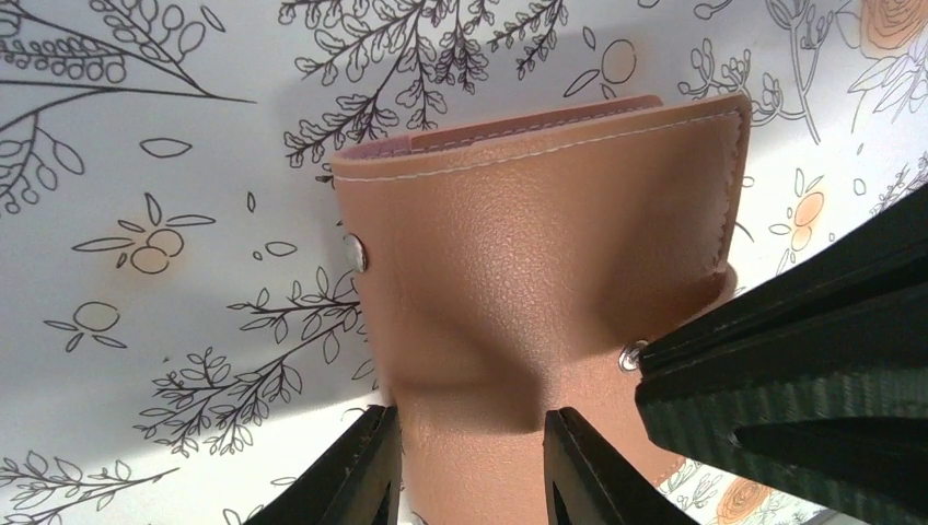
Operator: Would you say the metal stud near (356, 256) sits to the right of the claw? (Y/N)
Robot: N
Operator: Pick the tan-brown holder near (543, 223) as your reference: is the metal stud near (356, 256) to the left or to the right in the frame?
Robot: Left
